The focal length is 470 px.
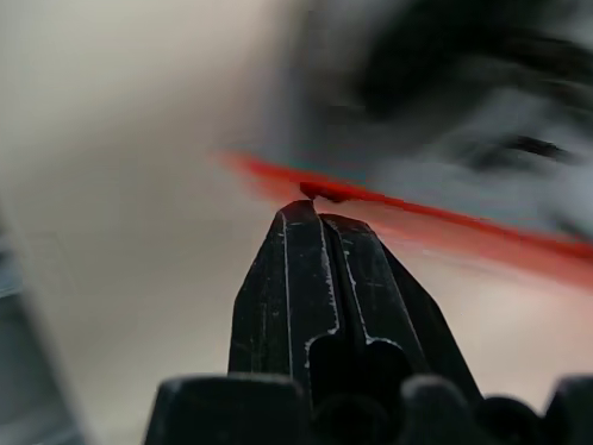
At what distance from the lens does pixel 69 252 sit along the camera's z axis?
18.1 centimetres

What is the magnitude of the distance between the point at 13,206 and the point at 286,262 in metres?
0.16

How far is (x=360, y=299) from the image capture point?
66 mm

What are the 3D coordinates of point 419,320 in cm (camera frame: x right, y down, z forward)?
(1.7, 1.4, 6.6)

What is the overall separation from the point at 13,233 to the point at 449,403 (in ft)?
0.61

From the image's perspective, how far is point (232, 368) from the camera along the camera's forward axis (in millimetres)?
63

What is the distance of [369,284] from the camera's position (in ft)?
0.23

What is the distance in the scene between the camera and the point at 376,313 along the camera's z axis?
6.5cm

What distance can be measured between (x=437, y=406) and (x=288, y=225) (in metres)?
0.04

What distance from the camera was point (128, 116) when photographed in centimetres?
18.3

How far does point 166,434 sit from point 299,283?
29 millimetres

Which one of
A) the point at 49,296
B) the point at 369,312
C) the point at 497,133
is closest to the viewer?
the point at 369,312

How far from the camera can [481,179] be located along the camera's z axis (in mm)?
129

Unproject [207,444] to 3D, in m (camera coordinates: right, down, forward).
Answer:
(-0.008, 0.020, 0.044)

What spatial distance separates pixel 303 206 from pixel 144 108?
0.384 feet

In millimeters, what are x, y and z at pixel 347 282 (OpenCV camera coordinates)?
(7, 9, 69)

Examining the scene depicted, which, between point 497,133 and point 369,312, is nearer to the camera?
point 369,312

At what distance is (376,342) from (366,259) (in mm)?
16

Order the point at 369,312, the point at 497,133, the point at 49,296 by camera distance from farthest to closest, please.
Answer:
the point at 49,296, the point at 497,133, the point at 369,312

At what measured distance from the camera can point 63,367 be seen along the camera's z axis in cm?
18.1

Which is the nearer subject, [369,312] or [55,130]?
[369,312]

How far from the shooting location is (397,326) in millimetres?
64
